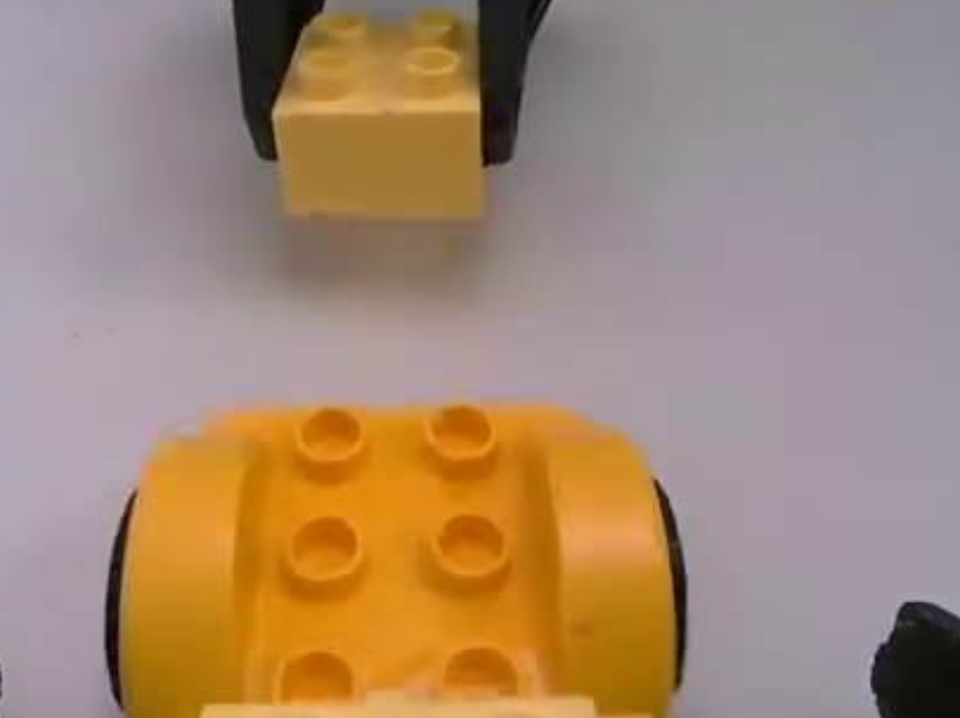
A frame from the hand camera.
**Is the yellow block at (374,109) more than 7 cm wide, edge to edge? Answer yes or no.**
no

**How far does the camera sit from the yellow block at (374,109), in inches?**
5.5

